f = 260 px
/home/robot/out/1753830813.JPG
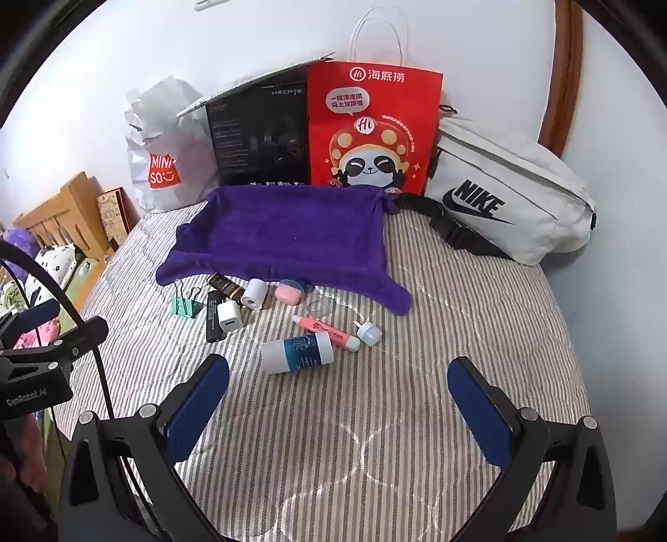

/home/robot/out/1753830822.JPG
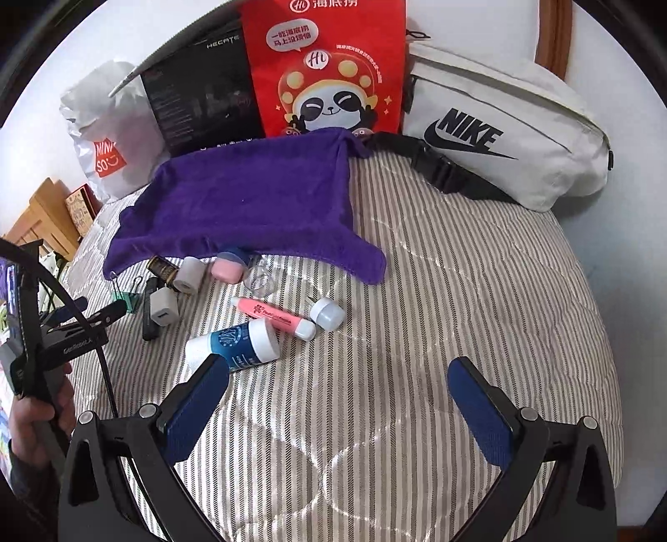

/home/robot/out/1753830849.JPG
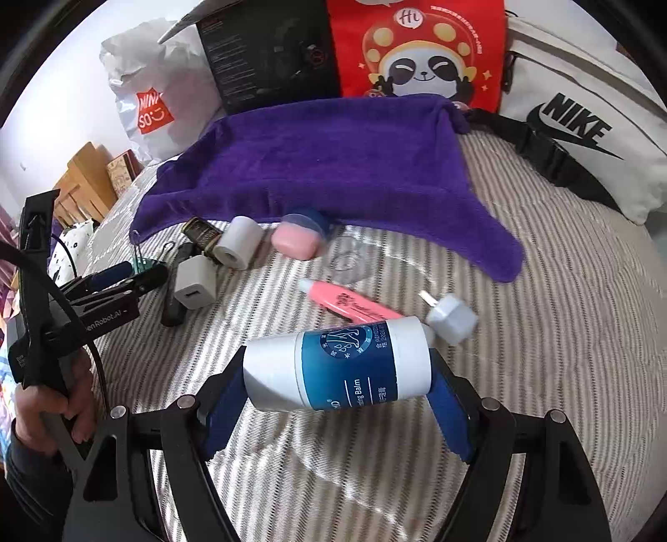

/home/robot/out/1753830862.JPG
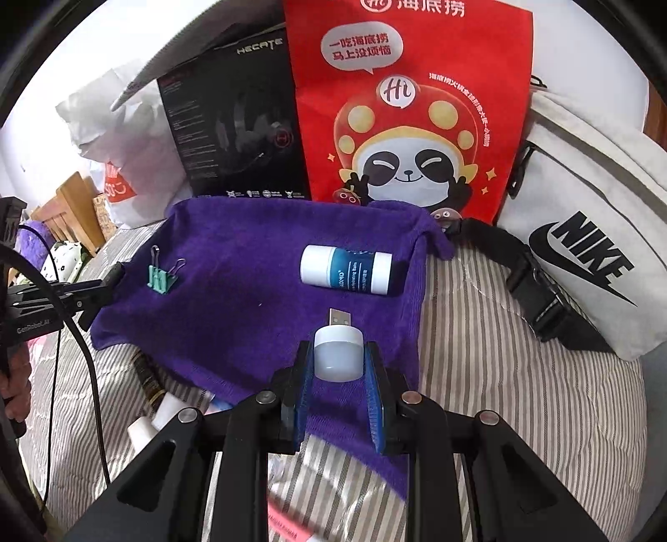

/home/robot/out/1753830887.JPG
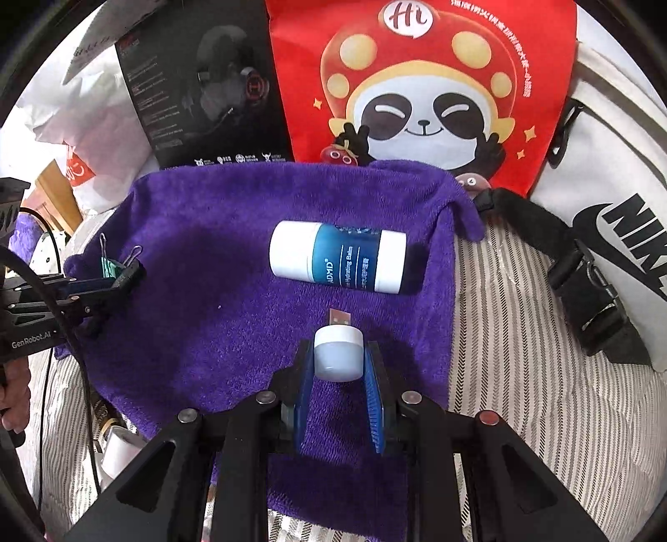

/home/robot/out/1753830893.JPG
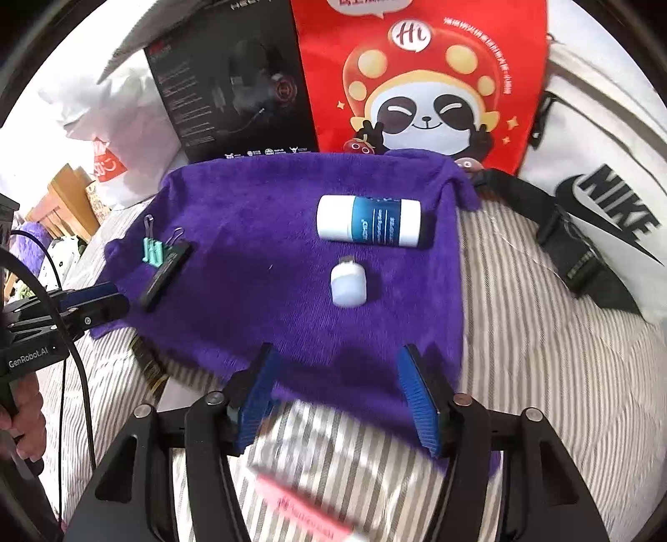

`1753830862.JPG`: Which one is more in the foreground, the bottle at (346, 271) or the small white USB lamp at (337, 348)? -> the small white USB lamp
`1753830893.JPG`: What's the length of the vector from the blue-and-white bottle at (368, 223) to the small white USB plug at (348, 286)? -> ~0.048 metres
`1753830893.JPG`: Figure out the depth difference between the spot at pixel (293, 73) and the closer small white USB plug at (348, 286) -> Around 0.033 metres deeper.
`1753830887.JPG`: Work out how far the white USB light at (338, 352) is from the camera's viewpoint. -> Looks like 0.110 metres.
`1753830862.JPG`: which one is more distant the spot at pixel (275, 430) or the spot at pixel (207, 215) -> It's the spot at pixel (207, 215).
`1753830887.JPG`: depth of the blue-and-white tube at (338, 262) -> The depth is 0.133 metres.
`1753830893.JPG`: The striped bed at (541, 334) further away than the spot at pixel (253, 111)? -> no
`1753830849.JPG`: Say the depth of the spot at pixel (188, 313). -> About 0.174 metres.
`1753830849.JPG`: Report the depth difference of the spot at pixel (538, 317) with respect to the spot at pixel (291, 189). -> -0.043 metres.
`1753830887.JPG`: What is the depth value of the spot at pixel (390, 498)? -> Close to 0.090 metres.
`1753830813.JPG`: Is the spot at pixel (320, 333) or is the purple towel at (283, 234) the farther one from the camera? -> the purple towel at (283, 234)
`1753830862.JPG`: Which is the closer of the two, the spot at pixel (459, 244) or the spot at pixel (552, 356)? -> I'd say the spot at pixel (552, 356).
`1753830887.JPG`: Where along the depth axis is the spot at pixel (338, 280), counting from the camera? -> 0.140 metres.
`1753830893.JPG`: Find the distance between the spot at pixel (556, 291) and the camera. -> Roughly 0.161 metres.
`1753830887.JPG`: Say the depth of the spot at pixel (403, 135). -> Somewhere near 0.167 metres.
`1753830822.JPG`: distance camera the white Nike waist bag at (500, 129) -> Its depth is about 0.238 metres.
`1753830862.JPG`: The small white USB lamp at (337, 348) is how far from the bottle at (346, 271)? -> I get 0.102 metres.
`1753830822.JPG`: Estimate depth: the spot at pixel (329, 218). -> Maybe 0.235 metres.
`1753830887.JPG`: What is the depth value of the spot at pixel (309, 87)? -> Roughly 0.155 metres from the viewpoint.
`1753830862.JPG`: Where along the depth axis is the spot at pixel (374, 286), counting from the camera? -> Somewhere near 0.205 metres.
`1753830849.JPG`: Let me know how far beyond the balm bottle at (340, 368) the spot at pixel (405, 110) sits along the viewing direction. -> Depth difference is 0.166 metres.
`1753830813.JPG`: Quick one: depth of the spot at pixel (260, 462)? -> I'd estimate 0.203 metres.
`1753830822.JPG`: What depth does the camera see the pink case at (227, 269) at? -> Maybe 0.240 metres.
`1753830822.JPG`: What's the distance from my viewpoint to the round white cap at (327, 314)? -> Roughly 0.204 metres from the viewpoint.
